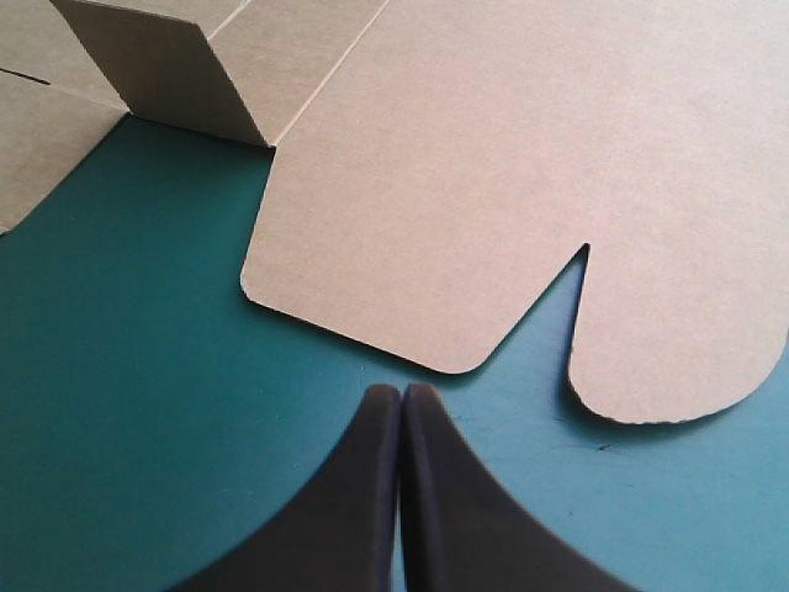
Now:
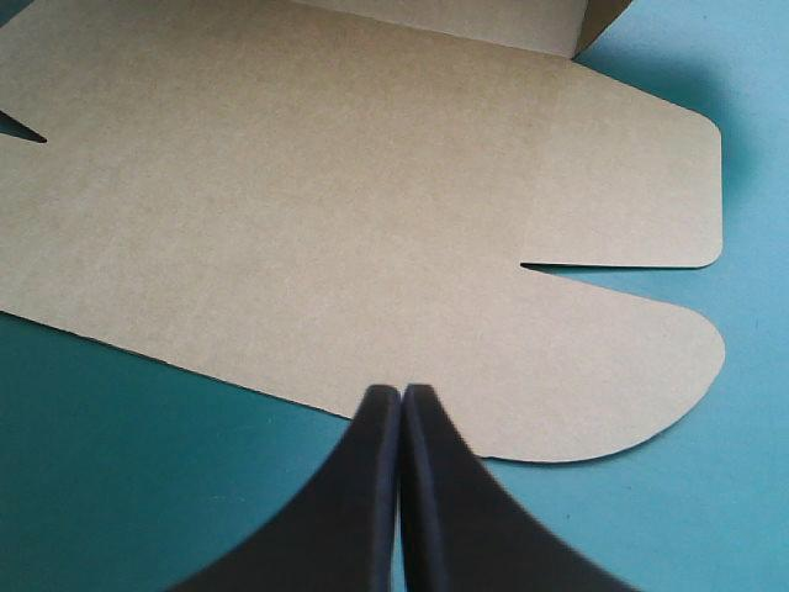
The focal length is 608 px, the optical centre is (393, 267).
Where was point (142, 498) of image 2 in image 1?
[149, 491]
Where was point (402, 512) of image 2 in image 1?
on the gripper
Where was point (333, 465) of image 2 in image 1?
on the gripper
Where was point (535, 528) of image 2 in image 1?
on the gripper
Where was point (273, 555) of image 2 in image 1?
on the gripper
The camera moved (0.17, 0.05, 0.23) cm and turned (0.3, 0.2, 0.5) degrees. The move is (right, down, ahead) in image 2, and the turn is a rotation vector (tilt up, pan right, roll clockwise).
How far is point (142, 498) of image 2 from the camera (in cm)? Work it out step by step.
Match in image 1: (149, 491)
Lens distortion: small
Corrected for the turn = (149, 491) rotated by (-0.3, -0.2, -0.5) degrees = (148, 497)
Parallax in x = 148 - 142 = 6 px, too small to triangulate
Depth: about 23.3 cm
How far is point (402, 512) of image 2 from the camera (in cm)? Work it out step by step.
Match in image 1: it moves with the camera, so can't triangulate
Depth: about 10.4 cm
